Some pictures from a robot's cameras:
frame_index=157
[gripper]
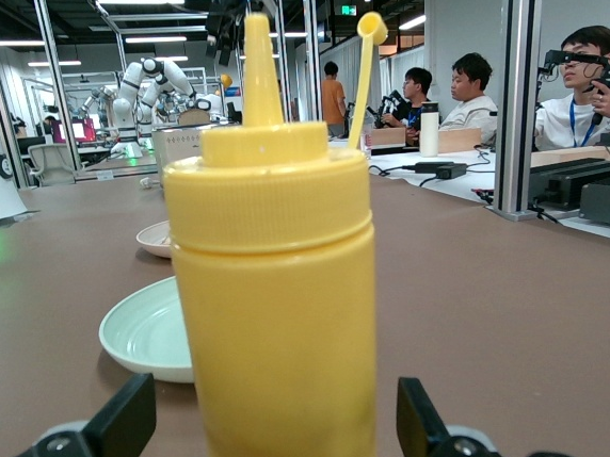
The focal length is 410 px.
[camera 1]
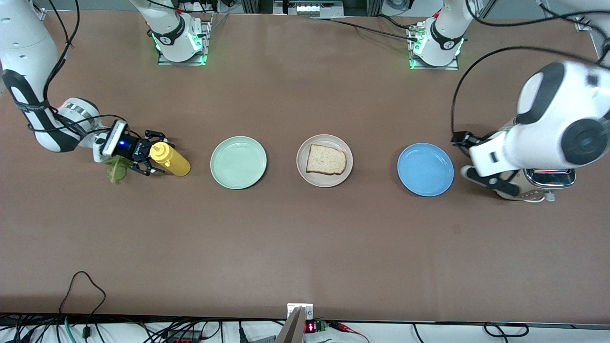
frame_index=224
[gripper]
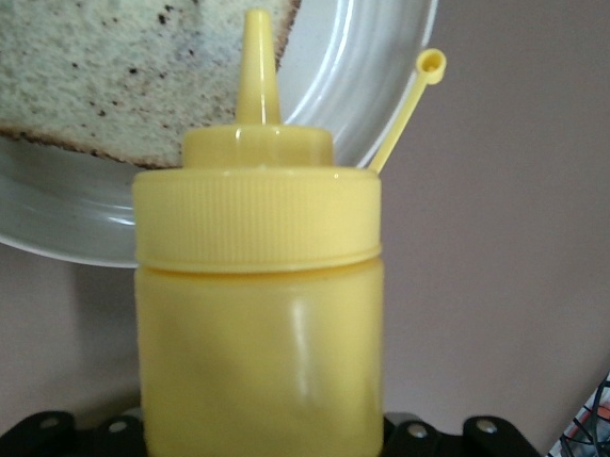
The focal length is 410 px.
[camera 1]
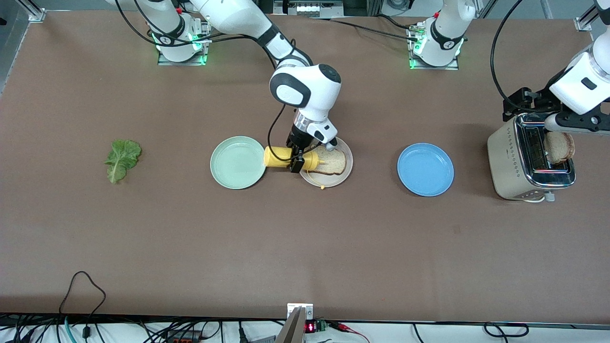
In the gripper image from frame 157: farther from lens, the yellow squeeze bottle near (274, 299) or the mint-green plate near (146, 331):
The mint-green plate.
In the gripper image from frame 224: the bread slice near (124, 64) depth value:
13.9 cm.
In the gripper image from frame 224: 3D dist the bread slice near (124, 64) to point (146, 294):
10.0 cm.
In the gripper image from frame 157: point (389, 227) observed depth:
66.2 cm.
